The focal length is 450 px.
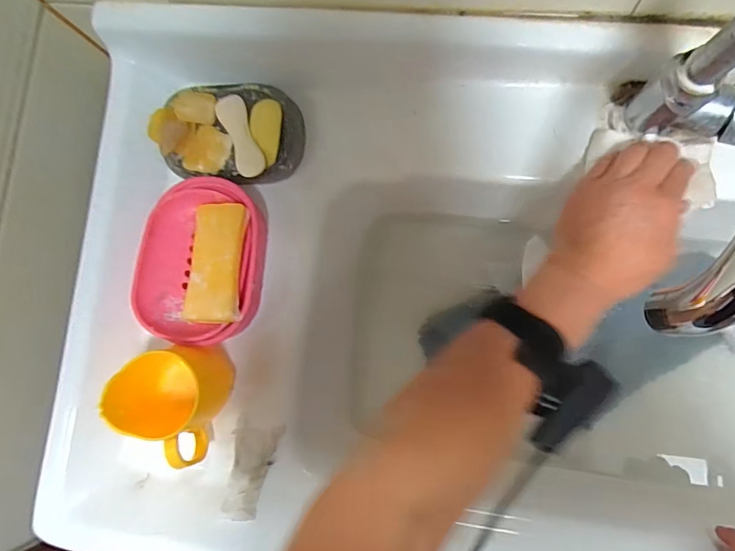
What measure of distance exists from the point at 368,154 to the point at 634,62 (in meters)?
0.241

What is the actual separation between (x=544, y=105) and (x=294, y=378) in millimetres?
350

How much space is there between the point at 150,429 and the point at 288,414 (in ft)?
0.410

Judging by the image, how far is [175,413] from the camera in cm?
46.0

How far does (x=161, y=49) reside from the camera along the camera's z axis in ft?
1.477

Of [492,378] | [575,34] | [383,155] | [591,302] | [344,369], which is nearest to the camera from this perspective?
[492,378]

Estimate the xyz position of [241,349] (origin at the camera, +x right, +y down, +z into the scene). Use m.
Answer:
(-0.122, 0.072, 0.445)

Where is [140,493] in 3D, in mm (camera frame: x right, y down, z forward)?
(-217, 209, 445)

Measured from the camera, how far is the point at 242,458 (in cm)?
42.0

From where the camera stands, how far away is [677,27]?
336 mm

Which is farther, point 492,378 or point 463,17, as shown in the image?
point 463,17

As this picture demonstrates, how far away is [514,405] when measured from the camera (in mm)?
280

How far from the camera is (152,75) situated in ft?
1.512

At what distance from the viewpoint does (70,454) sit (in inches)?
16.73

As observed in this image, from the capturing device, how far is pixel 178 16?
42.7 cm

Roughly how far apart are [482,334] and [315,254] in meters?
0.229

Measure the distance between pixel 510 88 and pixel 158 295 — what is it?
37.8 centimetres

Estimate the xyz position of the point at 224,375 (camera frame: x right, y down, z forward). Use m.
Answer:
(-0.138, 0.098, 0.447)

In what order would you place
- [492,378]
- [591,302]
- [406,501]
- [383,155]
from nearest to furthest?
[406,501]
[492,378]
[591,302]
[383,155]

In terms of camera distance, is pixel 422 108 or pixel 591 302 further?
pixel 422 108

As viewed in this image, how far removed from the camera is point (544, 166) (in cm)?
40.5

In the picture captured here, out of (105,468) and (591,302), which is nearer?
(591,302)

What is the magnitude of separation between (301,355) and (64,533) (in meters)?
0.255
